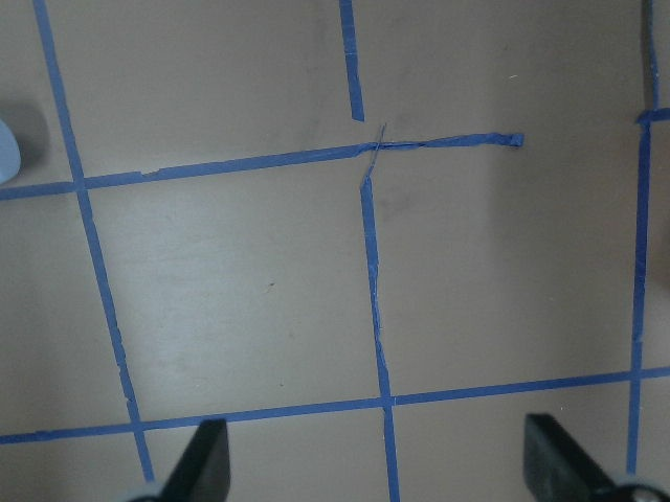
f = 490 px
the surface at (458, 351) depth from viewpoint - 45.6 centimetres
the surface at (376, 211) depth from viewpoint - 42.2 centimetres
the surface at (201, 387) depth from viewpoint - 46.7 centimetres
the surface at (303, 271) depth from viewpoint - 43.6 centimetres
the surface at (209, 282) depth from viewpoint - 43.9 centimetres
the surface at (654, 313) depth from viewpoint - 44.6 centimetres
